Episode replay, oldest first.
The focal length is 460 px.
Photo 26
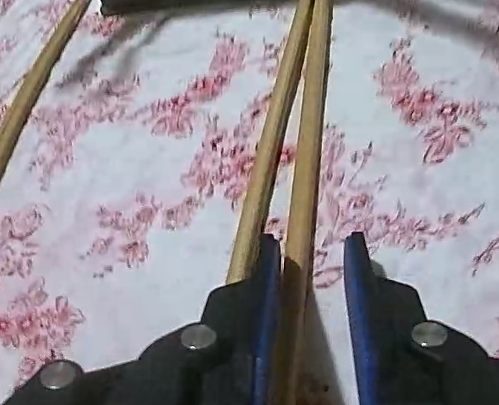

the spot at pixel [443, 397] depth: 7 centimetres
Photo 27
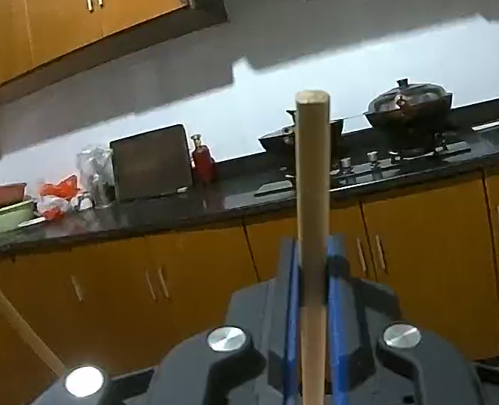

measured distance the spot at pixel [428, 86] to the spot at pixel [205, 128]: 102 centimetres
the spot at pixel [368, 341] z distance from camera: 8 centimetres
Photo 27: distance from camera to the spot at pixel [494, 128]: 153 centimetres
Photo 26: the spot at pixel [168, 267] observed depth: 15 centimetres
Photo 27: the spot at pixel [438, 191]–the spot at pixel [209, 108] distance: 113 centimetres
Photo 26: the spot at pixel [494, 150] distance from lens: 14 centimetres
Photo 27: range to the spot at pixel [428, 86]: 144 centimetres
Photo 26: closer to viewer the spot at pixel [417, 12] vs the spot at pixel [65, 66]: the spot at pixel [417, 12]
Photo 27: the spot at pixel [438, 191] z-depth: 128 centimetres
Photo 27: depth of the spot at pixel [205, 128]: 206 centimetres
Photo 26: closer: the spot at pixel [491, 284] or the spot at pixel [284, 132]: the spot at pixel [491, 284]
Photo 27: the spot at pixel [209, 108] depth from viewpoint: 203 centimetres
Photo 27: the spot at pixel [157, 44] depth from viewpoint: 205 centimetres
